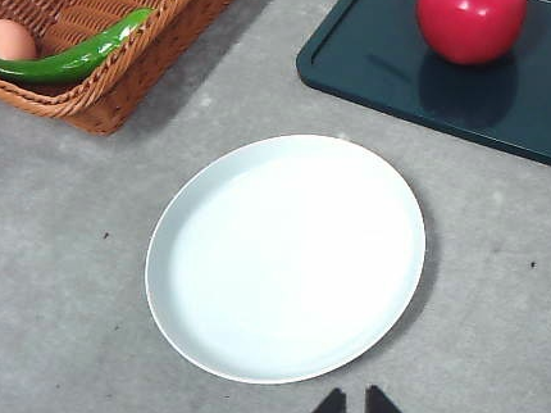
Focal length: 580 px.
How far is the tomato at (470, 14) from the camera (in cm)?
41.2
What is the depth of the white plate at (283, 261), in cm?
38.6
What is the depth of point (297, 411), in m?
0.34
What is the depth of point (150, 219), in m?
0.42
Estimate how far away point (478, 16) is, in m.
0.40
